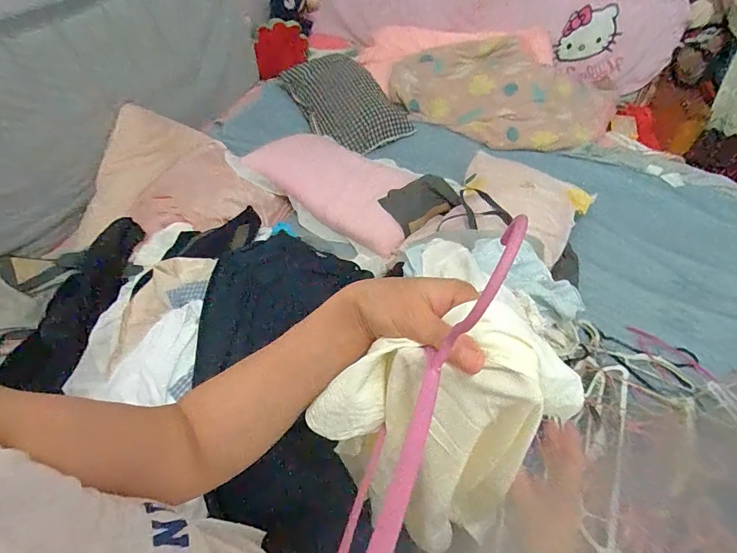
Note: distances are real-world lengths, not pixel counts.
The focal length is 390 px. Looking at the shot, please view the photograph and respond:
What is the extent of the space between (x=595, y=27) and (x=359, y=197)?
145.1cm

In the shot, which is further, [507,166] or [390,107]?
[390,107]

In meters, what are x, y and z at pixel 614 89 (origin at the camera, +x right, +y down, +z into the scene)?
(1.197, -0.909, 1.888)

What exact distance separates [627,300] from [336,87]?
4.953 feet

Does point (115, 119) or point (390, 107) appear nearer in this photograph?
point (115, 119)

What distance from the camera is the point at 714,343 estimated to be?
40.13 inches

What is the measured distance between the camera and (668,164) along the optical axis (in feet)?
4.941

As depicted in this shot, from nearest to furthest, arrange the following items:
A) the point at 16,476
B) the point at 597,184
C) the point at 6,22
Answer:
the point at 16,476 → the point at 6,22 → the point at 597,184

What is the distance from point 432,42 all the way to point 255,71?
97.4 cm

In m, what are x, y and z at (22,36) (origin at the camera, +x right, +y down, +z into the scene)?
(-0.944, -0.656, 1.058)

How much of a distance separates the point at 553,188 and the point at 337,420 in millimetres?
1197

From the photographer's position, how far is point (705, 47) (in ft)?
5.425

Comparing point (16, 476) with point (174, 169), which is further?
point (174, 169)

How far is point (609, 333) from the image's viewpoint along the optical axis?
1.049 m

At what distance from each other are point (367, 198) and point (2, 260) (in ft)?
3.529

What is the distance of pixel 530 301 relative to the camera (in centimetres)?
87.3

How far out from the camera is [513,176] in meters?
1.340

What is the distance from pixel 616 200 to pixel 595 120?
1.565 feet

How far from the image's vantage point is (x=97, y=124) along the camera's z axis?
1.244 metres

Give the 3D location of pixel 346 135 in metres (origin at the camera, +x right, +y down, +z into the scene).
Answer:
(-0.101, -0.632, 1.742)

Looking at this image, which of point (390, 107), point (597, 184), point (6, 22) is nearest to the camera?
point (6, 22)

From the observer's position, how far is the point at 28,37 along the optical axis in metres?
1.063

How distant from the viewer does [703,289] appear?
112.7cm
